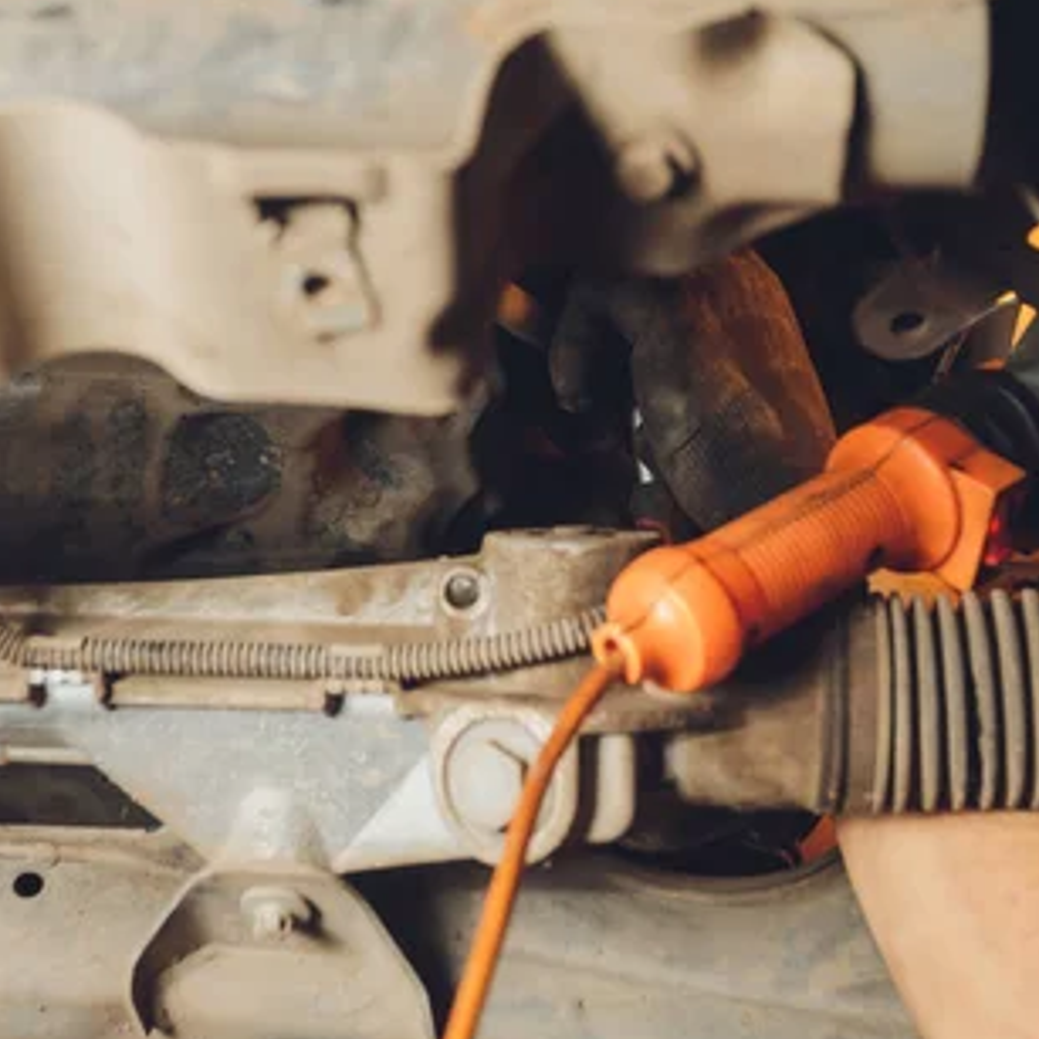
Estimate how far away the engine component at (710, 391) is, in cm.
91.7
